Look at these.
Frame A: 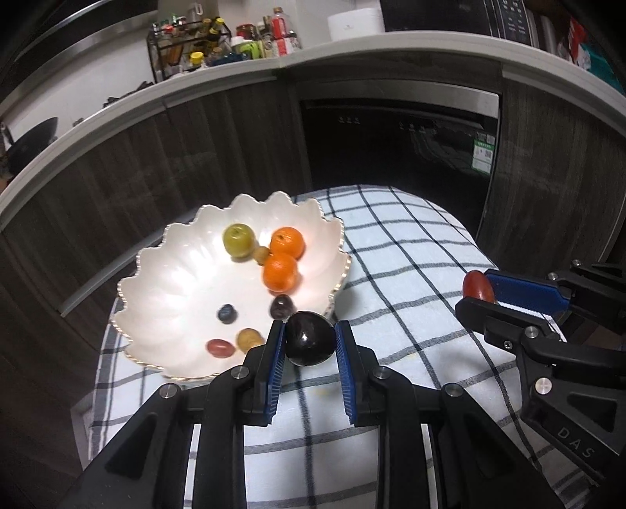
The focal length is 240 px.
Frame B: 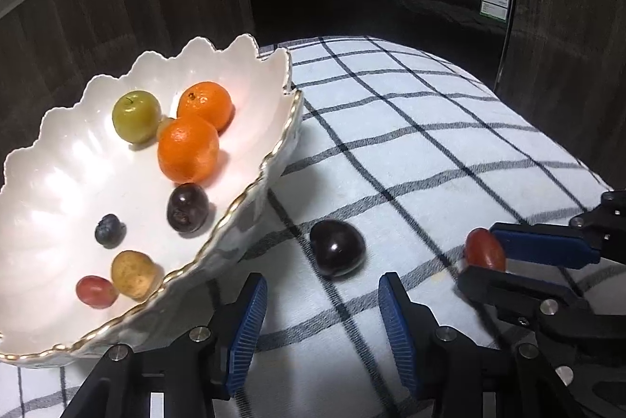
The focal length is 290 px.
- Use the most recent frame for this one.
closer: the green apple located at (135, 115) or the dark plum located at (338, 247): The dark plum
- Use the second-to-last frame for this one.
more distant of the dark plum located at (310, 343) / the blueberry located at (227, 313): The blueberry
